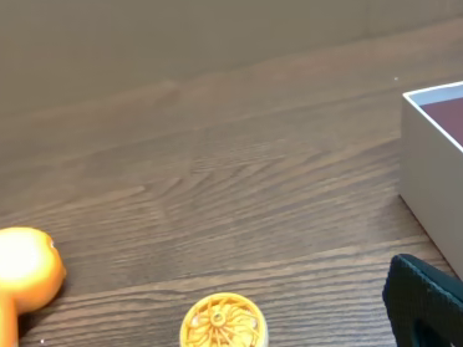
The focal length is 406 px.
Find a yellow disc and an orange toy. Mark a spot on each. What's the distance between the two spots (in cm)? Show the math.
Yellow disc: at (224, 323), depth ~ 23.5 cm
Orange toy: at (17, 265), depth ~ 27.8 cm
Offset across the image ~ 14.1 cm
Depth offset = 27.8 - 23.5 = 4.3 cm
Distance = sqrt(offset across the image**2 + depth offset**2) = sqrt(14.1**2 + 4.3**2) = 14.7 cm
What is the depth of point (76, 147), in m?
0.504
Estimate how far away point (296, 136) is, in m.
0.419
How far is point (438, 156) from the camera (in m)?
0.241
